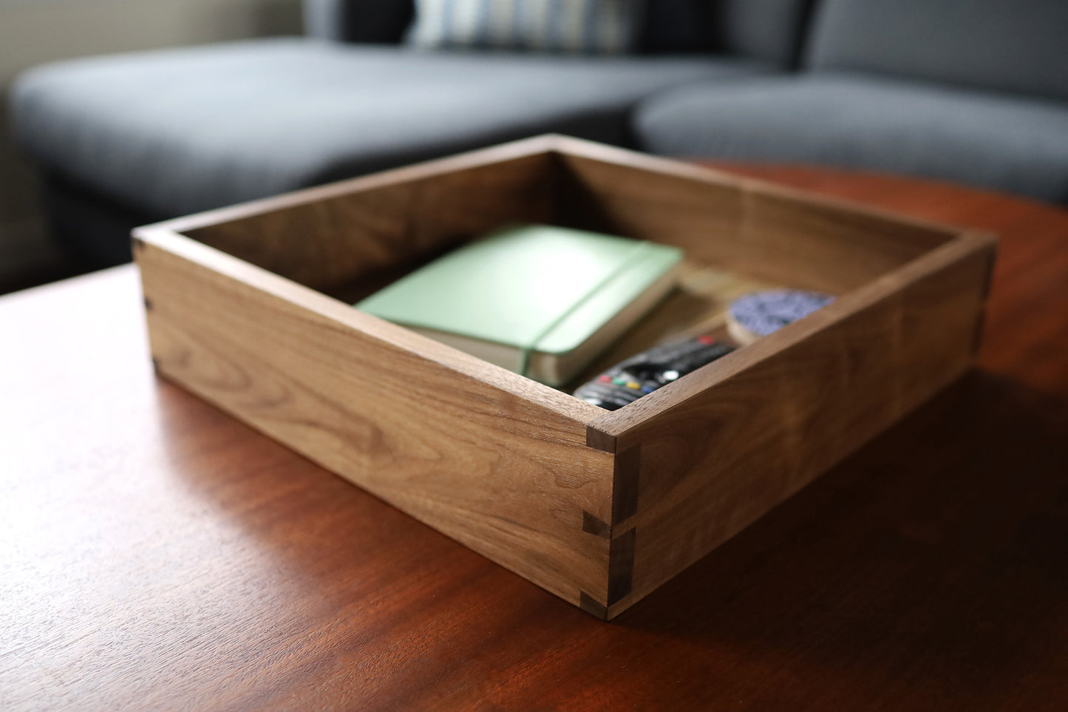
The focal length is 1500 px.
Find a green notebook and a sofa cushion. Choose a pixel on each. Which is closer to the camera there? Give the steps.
Green notebook: pixel (532, 296), depth ≈ 102.2 cm
Sofa cushion: pixel (310, 113), depth ≈ 200.2 cm
Compare the depths: 102.2 < 200.2
Answer: green notebook
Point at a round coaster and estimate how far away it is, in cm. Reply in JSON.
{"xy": [770, 311], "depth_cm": 103.8}
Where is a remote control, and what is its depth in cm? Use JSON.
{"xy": [650, 371], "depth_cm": 92.5}
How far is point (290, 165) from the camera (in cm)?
182.0
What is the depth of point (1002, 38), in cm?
228.1
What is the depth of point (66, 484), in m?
0.90
